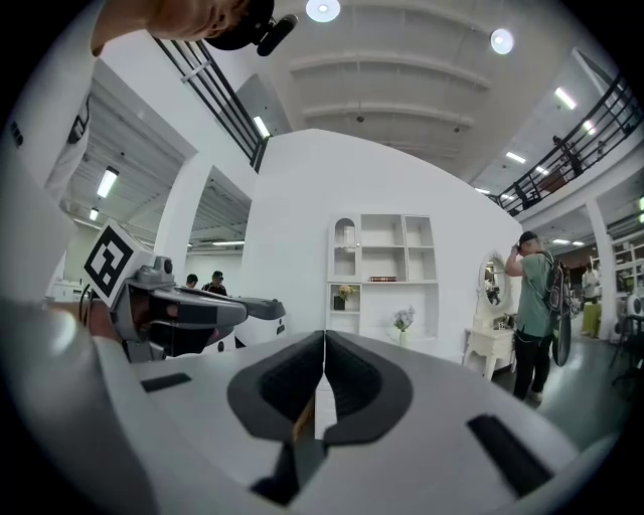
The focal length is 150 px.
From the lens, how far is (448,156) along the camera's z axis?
3650mm

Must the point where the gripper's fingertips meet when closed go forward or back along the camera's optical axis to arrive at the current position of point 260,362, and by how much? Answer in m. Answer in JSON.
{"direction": "back", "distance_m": 0.049}

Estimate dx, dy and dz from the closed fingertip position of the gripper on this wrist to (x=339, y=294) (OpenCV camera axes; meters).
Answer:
(0.138, 0.265, 1.192)

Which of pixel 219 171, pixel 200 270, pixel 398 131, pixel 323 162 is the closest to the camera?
pixel 219 171

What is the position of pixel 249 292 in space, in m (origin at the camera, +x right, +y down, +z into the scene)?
(-0.907, 0.415, 1.697)

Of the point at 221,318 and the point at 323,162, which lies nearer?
the point at 221,318

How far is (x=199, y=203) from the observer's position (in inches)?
90.57

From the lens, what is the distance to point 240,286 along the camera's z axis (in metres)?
1.74

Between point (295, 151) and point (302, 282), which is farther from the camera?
point (295, 151)

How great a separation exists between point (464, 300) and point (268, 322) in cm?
194.0

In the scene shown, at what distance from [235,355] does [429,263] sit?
5.307ft

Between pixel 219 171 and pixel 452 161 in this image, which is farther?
pixel 452 161

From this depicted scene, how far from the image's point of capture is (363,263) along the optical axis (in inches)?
60.39

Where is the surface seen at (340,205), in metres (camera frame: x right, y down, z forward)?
(0.185, -0.600, 1.692)

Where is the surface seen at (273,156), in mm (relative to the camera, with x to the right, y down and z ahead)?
(-817, -1615, 2094)

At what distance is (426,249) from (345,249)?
30.70 inches

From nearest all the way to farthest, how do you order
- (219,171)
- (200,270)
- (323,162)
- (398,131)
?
1. (219,171)
2. (323,162)
3. (398,131)
4. (200,270)

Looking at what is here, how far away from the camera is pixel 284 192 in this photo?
74.01 inches

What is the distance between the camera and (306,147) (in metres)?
2.00

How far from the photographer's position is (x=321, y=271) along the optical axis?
1.58 m

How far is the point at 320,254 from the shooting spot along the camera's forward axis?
1.62 metres

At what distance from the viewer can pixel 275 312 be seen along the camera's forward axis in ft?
3.75

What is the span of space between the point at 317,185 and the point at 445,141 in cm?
515.1

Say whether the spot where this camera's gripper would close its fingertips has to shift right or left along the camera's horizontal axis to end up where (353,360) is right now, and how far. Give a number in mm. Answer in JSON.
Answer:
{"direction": "right", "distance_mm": 23}

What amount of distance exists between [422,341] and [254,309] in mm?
1392

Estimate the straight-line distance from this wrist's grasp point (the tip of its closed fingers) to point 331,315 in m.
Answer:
1.27

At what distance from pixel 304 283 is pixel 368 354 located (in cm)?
155.5
